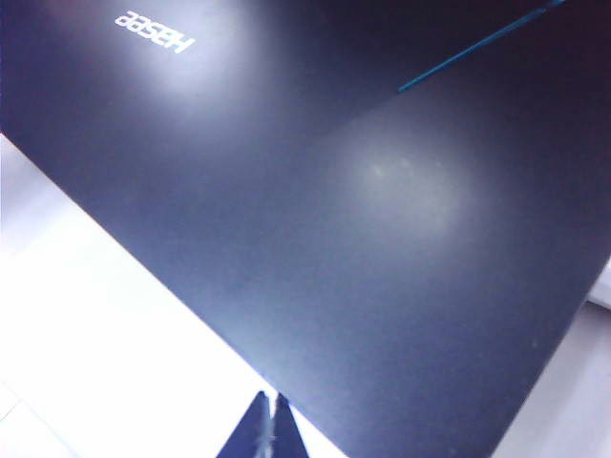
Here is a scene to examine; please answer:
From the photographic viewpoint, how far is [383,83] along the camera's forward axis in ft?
0.486

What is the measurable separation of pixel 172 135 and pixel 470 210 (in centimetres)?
9.9

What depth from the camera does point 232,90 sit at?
0.158m

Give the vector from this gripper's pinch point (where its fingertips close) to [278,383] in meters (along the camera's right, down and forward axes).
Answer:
(0.002, -0.002, 0.002)

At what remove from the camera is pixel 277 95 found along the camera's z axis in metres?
0.152

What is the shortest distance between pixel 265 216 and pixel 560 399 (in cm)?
10.0

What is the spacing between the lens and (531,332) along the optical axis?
0.095m

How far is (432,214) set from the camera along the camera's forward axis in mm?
116

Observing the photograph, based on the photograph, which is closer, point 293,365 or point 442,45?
point 293,365

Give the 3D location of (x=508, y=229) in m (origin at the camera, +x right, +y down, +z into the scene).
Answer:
(0.050, 0.000, 0.110)

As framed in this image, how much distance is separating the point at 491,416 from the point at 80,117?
0.533 ft

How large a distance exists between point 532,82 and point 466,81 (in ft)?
0.065

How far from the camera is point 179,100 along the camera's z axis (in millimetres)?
158

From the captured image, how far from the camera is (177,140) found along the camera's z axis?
147mm

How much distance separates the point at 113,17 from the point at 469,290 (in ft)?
0.635

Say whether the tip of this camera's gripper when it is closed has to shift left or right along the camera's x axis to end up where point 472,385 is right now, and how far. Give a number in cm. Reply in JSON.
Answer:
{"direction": "right", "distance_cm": 4.2}

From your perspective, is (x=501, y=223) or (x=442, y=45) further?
(x=442, y=45)

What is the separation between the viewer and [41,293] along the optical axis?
7.30 inches

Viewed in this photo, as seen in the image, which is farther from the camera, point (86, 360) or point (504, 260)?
point (86, 360)

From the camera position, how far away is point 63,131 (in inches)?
6.25

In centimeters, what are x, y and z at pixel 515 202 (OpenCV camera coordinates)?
(5.3, -0.7, 11.4)

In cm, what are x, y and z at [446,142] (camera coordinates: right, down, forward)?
(4.0, -2.5, 12.9)

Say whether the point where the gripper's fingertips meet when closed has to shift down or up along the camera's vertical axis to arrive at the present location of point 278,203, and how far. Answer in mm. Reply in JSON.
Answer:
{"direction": "up", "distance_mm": 44}

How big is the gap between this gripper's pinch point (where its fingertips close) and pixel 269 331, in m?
0.015
